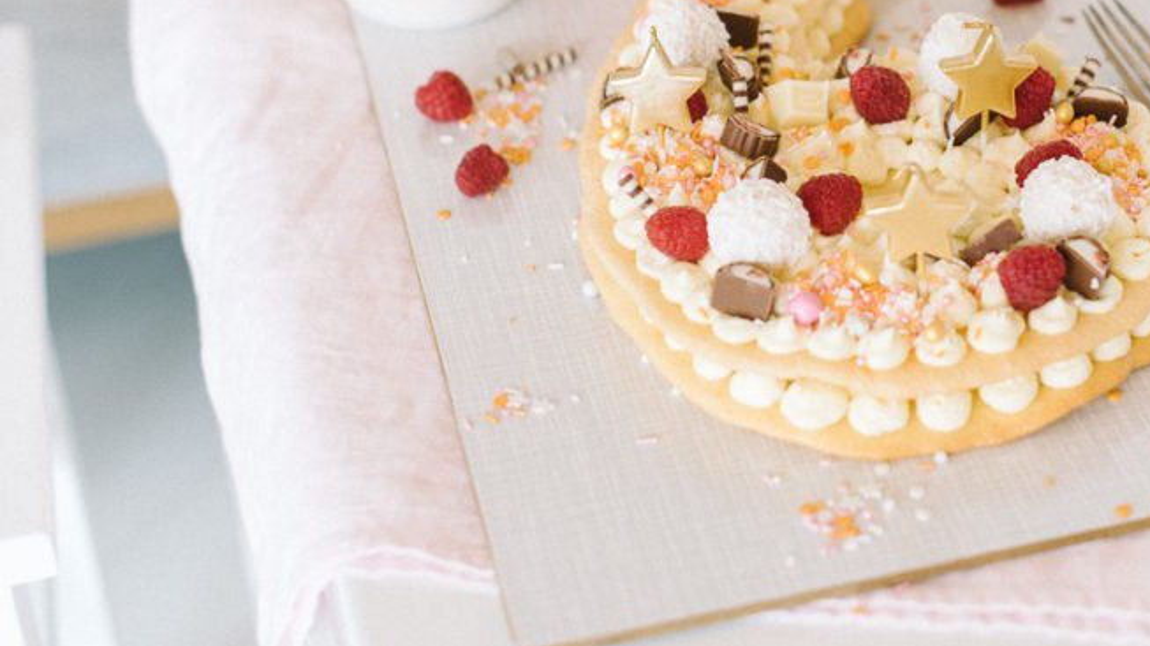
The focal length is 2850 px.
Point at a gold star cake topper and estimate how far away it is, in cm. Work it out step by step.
Pixel: (918, 219)
Opposite edges: (865, 213), (962, 219)
Apparent size = sqrt((962 - 865)**2 + (219 - 213)**2) = 97 px
Actual size ~ 3.5 cm
Depth = focal length * actual size / apparent size = 2850 * 3.5 / 97 = 102.8 cm
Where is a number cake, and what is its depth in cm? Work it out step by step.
Pixel: (874, 187)
Opposite edges: (641, 7), (1122, 375)
Apparent size = sqrt((1122 - 641)**2 + (375 - 7)**2) = 606 px
Actual size ~ 22.3 cm
Depth = focal length * actual size / apparent size = 2850 * 22.3 / 606 = 104.9 cm
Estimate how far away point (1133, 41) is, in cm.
118.7
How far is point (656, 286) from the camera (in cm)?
103.4
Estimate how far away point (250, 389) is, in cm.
106.3
